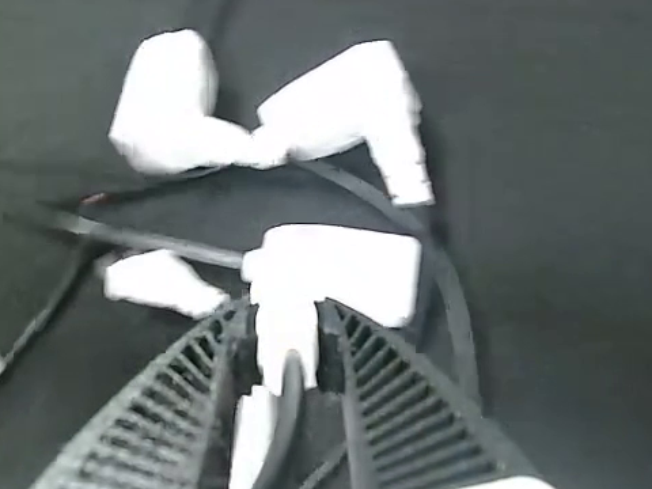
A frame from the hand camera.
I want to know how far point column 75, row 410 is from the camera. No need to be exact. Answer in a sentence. The z-distance from the camera to point column 75, row 410 is 228mm.
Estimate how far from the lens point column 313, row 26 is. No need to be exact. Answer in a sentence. The distance between the lens and point column 313, row 26 is 266mm.
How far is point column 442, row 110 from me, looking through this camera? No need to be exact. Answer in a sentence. Seen from the camera, point column 442, row 110 lies at a depth of 243mm.
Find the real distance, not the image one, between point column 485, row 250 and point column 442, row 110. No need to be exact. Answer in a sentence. A string stretched from point column 485, row 250 to point column 442, row 110 would measure 60mm.
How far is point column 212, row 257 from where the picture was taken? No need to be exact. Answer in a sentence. The distance from the camera to point column 212, row 257 is 233mm.
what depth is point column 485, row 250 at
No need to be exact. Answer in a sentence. The camera sees point column 485, row 250 at a depth of 222mm.
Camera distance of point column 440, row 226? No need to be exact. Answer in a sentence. Point column 440, row 226 sits 228mm from the camera.
